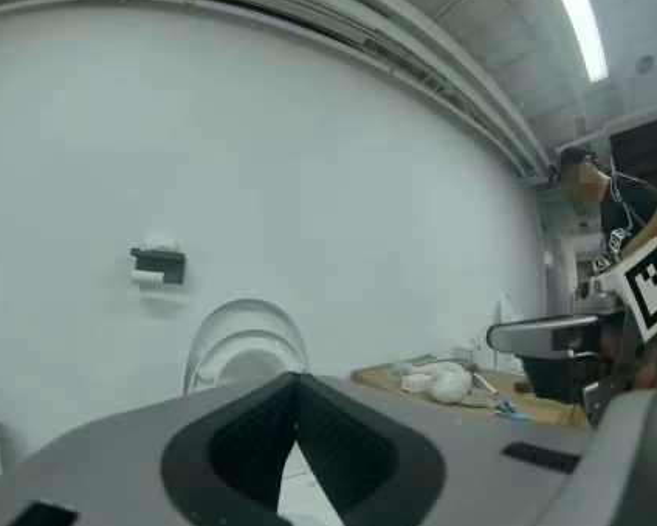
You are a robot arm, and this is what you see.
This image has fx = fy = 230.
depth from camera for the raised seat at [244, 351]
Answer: 592 millimeters
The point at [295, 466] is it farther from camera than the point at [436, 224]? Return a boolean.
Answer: false
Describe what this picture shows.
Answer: Seen past a grey and black gripper, a white toilet with its seat up stands by a plain wall with a paper roll holder, with assorted items on a brown surface and a person in dark clothing to the right.
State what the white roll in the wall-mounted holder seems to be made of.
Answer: It seems to be made of paper.
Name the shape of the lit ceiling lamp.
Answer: A long, narrow strip
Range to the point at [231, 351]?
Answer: 578 millimeters
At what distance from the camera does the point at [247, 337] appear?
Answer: 593 millimeters
